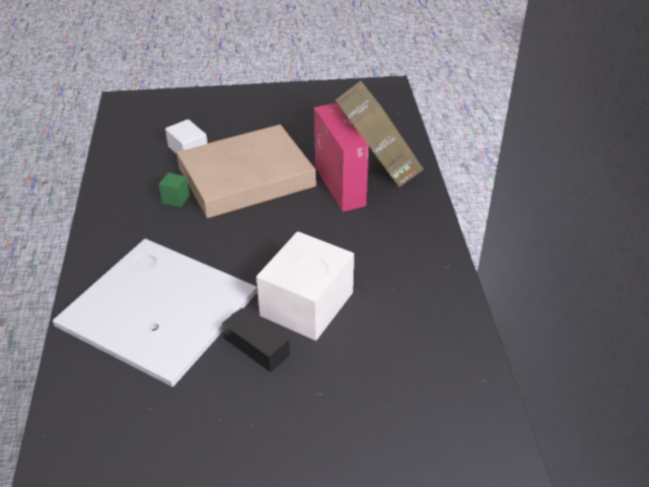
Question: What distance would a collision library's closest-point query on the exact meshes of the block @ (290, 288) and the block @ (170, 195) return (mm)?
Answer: 223 mm

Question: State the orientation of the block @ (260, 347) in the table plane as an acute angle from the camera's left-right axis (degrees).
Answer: 41°

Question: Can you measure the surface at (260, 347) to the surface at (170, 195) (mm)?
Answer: 331 mm

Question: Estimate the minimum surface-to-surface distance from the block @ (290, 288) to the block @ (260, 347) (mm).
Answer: 22 mm

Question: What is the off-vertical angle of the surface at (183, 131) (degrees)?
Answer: 90°

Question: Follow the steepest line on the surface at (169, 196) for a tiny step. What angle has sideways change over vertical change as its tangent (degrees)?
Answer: 0°

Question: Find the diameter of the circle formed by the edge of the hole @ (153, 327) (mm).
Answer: 13 mm

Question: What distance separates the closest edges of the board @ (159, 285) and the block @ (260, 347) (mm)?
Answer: 9 mm

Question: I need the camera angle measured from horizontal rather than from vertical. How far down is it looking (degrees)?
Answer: 42°

